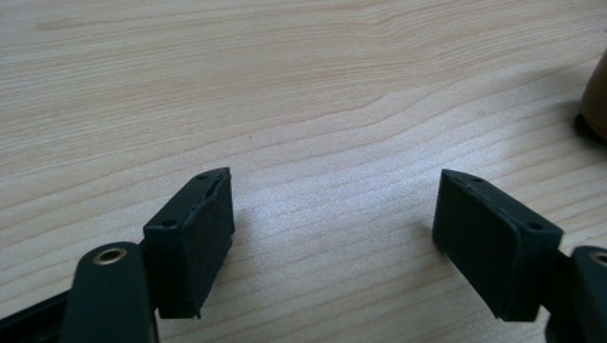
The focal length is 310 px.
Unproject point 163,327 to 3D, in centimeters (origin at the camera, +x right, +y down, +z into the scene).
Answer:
(-3.8, 4.3, 8.4)

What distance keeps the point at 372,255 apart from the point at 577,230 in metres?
0.07

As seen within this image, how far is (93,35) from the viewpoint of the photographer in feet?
0.52

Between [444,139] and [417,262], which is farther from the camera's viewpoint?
[444,139]

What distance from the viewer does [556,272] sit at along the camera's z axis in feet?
0.20

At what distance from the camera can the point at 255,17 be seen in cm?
16.5

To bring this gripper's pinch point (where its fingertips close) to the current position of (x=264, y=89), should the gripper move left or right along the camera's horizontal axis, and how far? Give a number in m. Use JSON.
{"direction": "left", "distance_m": 0.027}

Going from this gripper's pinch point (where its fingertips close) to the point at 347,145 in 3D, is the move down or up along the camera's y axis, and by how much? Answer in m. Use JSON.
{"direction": "up", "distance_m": 0.018}

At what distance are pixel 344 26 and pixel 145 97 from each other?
4.09 inches

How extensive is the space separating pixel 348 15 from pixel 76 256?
163 millimetres

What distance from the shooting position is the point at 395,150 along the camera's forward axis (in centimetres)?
12.4

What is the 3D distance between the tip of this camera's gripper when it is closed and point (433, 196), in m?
0.04

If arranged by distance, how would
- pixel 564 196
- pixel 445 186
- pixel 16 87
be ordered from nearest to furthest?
1. pixel 445 186
2. pixel 564 196
3. pixel 16 87

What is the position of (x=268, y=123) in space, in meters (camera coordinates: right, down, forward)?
(-0.015, -0.020, 0.131)

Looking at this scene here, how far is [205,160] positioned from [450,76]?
0.383 feet

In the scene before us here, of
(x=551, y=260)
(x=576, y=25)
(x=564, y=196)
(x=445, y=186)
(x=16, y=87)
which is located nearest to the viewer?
(x=551, y=260)

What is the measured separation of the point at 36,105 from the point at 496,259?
0.592 feet

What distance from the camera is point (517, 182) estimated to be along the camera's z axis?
0.12 m

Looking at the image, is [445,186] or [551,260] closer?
[551,260]

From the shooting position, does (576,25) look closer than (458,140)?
No

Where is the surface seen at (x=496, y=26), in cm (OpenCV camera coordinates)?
(10.1, -7.7, 16.2)

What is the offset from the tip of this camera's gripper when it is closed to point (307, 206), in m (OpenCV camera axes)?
(-0.008, 0.005, 0.000)

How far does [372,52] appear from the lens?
15.2 cm

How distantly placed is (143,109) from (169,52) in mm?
36

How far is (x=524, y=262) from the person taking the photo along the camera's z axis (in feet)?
0.21

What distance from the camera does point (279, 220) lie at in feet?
0.36

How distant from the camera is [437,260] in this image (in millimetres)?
104
